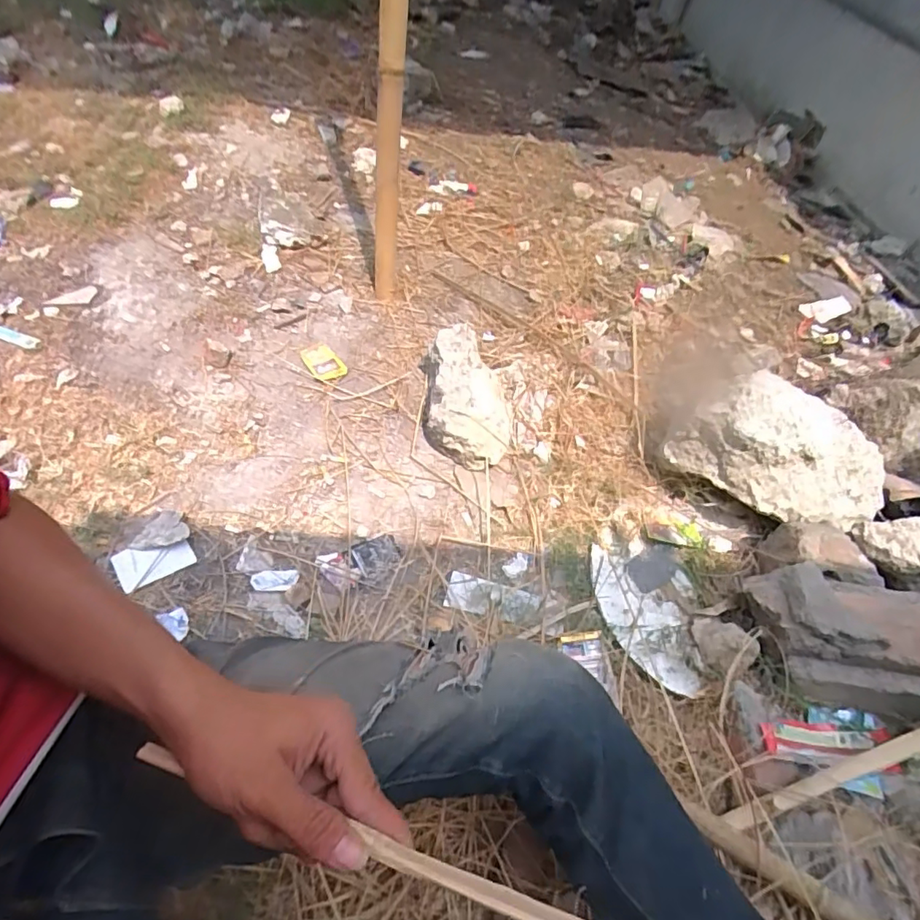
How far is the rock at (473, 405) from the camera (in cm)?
106.4
